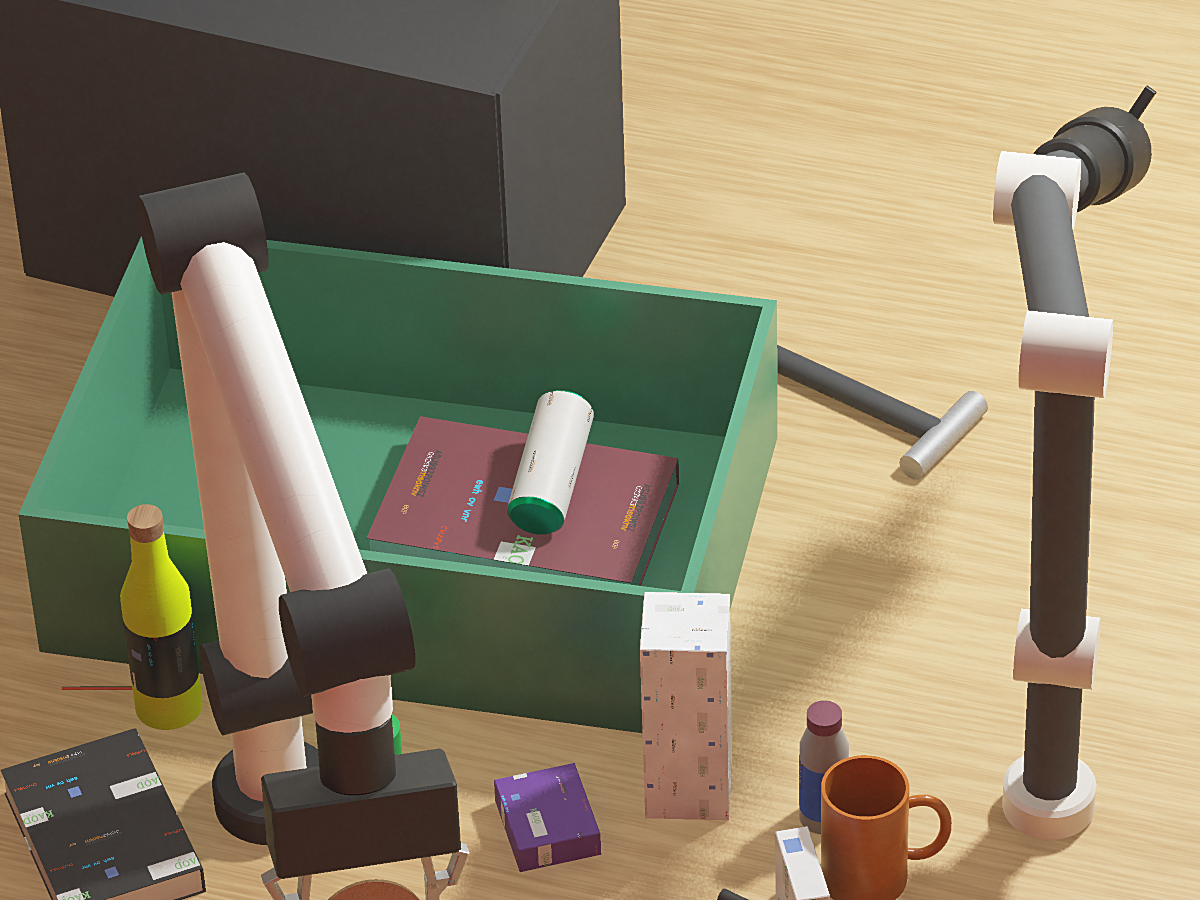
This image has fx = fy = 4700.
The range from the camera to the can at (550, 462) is 4.25 m.
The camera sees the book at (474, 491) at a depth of 4.31 m.
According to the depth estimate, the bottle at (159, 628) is 4.06 m from the camera.
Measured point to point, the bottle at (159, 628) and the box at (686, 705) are 0.47 m apart.
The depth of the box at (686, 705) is 3.95 m.
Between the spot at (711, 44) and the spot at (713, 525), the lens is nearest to the spot at (713, 525).
